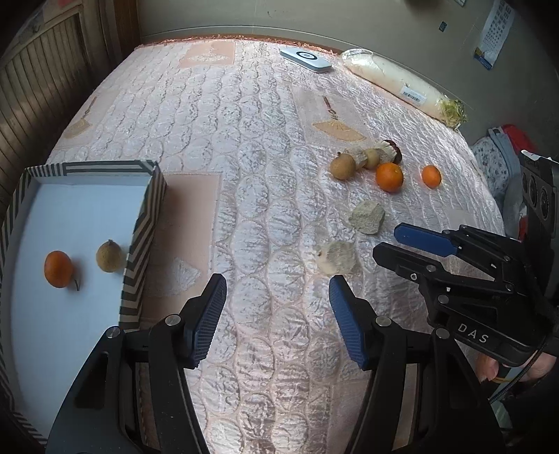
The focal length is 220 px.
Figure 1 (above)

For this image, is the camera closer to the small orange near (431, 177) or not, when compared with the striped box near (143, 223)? no
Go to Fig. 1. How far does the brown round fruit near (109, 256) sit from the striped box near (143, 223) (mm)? 40 millimetres
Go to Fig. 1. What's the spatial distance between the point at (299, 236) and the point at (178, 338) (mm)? 134 millimetres
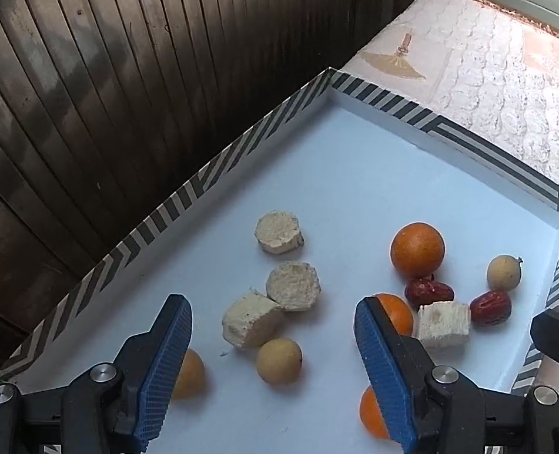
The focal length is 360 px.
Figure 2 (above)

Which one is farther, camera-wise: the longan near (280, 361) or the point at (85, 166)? the point at (85, 166)
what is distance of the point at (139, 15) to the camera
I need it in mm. 239 millimetres
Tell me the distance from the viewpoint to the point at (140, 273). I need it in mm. 218 millimetres
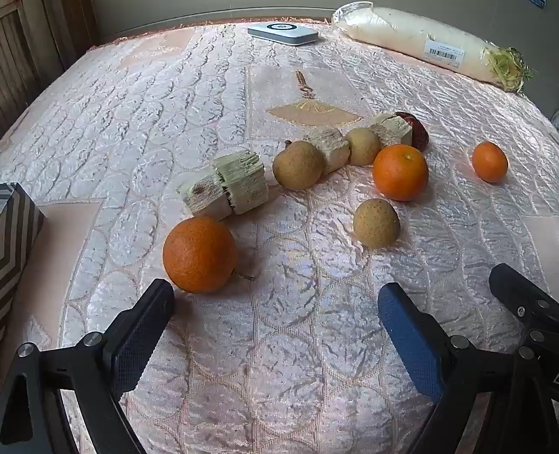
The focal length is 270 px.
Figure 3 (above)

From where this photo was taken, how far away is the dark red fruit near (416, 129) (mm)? 161 millimetres
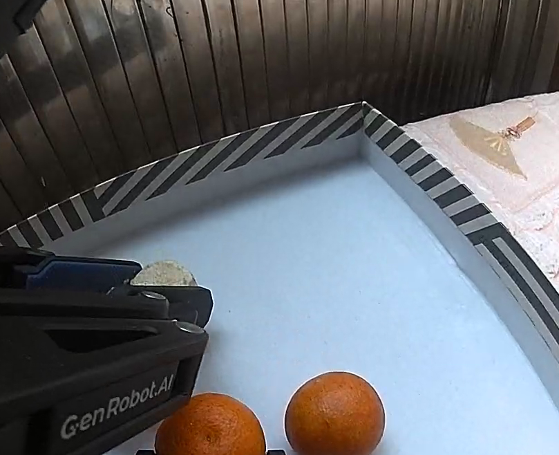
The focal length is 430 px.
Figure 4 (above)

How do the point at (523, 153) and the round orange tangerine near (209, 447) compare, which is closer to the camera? the round orange tangerine near (209, 447)
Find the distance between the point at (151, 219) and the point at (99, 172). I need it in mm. 125 millimetres
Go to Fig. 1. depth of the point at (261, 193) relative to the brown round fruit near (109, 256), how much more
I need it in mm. 67 millimetres
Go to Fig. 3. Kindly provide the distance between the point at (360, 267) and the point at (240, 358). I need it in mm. 70 millimetres
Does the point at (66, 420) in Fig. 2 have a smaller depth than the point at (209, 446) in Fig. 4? yes
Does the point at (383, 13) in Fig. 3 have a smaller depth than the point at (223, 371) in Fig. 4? no
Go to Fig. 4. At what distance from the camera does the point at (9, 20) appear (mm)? 42 millimetres
